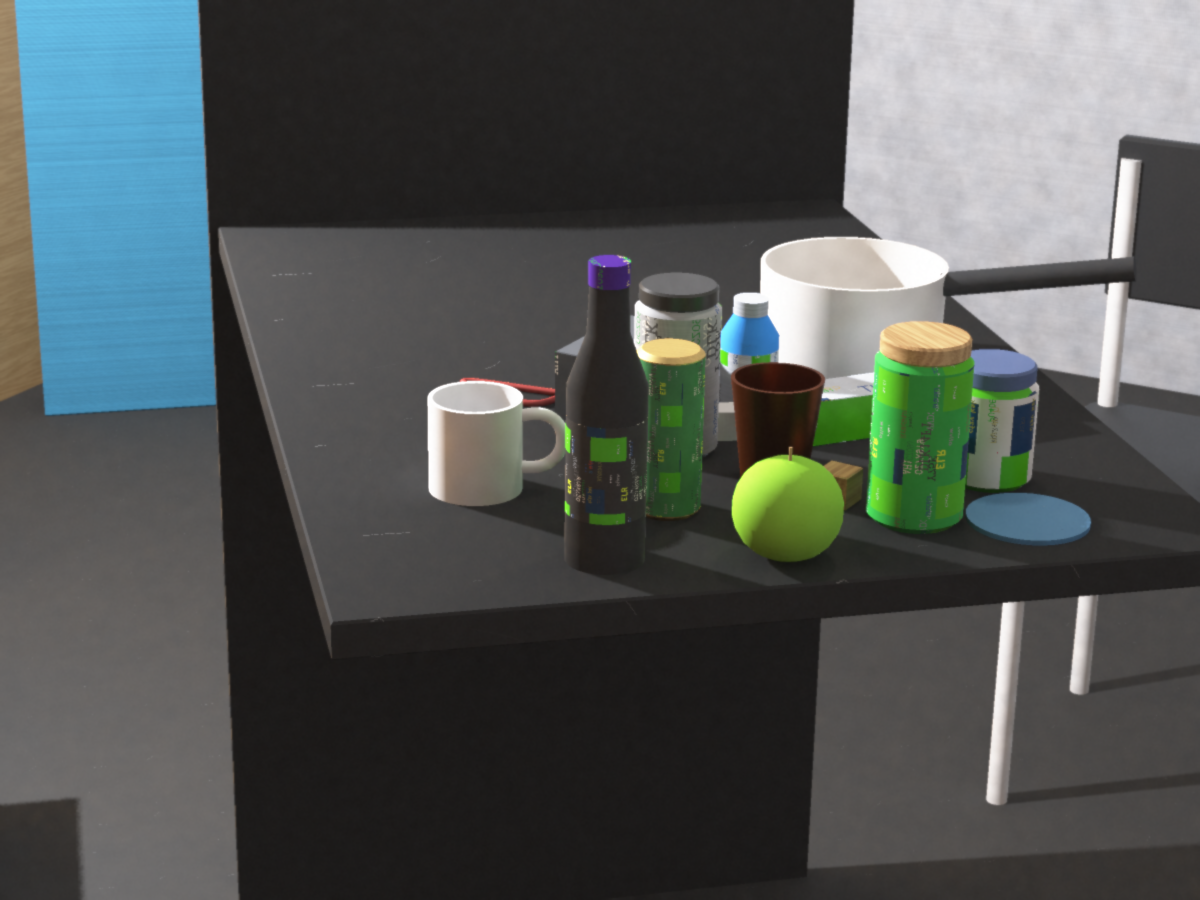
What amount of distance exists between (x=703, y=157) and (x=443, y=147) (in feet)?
0.979

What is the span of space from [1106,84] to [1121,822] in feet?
6.430

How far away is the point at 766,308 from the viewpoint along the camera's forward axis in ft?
6.621

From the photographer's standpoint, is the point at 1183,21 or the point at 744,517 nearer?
the point at 744,517

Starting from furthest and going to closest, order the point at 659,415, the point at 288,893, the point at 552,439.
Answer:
the point at 288,893
the point at 552,439
the point at 659,415

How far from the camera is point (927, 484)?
1.802m

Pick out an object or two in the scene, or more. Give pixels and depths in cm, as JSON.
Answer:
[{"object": "cup", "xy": [775, 410], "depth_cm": 186.0}, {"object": "coaster", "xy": [1028, 519], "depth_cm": 184.3}]

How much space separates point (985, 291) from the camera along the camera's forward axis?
2.132m

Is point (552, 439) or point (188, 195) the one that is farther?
point (188, 195)

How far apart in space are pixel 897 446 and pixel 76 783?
71.13 inches

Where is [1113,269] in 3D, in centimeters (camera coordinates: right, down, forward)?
(45.2, -15.9, 208.9)

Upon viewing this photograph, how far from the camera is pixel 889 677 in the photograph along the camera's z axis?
11.837 feet

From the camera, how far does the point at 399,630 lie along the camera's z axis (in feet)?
5.489

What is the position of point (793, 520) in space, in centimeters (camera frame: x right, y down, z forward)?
(14.1, 5.1, 172.6)

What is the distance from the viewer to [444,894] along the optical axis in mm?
2956

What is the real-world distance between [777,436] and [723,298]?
52.6 cm

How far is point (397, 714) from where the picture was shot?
2851 millimetres

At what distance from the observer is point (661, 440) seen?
1812 mm
